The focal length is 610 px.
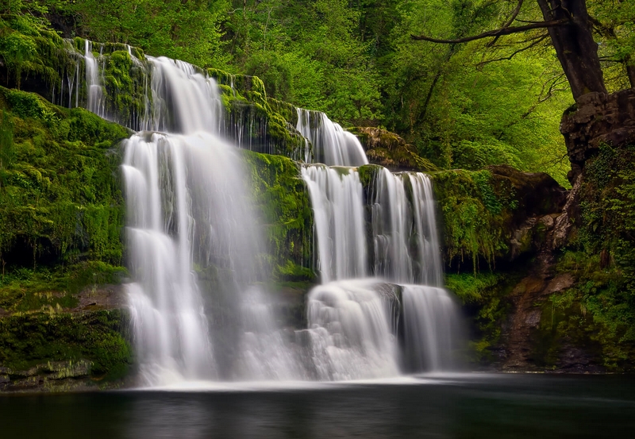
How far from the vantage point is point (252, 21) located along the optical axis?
34719 mm

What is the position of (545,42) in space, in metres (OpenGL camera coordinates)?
(7.50, 5.82, -20.19)

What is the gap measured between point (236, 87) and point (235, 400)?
12.2 meters

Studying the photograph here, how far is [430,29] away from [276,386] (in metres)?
22.1

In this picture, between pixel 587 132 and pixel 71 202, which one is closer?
pixel 71 202

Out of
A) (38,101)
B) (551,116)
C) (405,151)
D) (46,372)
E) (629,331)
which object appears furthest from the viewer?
(551,116)

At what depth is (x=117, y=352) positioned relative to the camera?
1098cm

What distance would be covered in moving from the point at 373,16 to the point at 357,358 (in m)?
26.7

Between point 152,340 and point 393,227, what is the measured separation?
7.79m

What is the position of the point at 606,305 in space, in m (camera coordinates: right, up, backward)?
(7.37, -2.19, -15.69)

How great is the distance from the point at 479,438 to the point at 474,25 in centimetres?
2058

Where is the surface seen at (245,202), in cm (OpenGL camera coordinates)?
(-175, 41, -1493)

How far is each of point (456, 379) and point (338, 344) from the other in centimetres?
276

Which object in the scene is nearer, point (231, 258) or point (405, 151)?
point (231, 258)

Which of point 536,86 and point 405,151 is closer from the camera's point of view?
point 405,151

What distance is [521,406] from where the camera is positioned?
9.36 metres

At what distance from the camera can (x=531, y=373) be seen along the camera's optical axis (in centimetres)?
1530

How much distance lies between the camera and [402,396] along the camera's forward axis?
34.4 ft

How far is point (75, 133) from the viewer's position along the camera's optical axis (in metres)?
13.0

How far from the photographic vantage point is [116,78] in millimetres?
16062

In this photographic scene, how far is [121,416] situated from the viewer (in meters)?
7.99

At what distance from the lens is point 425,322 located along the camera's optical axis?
15.4 m

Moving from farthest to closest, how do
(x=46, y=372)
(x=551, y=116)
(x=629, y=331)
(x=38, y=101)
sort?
(x=551, y=116) > (x=629, y=331) > (x=38, y=101) > (x=46, y=372)
